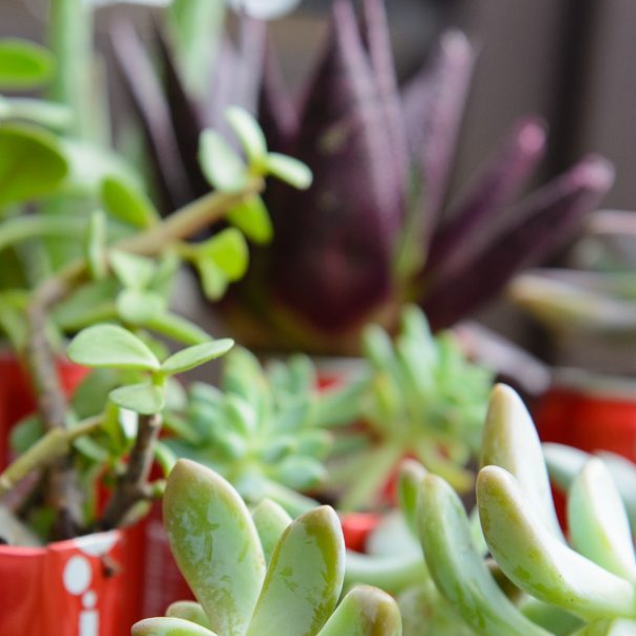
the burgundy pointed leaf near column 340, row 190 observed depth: 53.9 centimetres.
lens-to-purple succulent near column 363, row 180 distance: 54.0 centimetres.
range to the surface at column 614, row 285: 59.8 centimetres.
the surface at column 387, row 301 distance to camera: 56.7 centimetres.
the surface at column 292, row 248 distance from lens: 55.2 centimetres.
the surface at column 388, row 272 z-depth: 55.7 centimetres.
